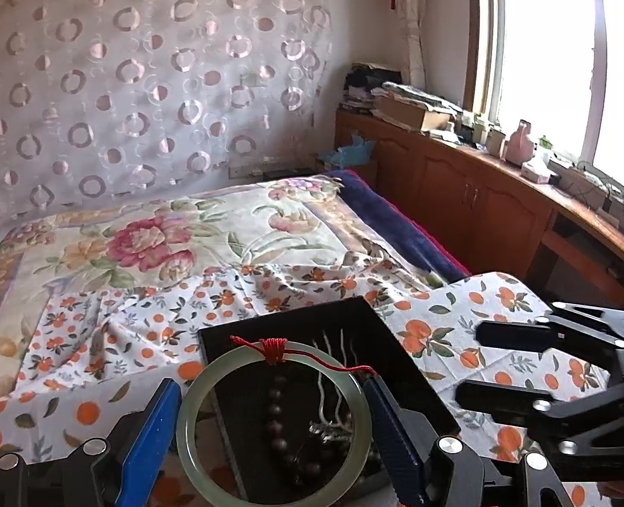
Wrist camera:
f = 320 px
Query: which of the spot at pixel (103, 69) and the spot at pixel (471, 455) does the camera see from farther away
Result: spot at pixel (103, 69)
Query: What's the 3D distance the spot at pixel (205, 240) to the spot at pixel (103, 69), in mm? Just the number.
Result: 1281
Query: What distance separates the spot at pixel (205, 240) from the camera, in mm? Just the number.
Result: 908
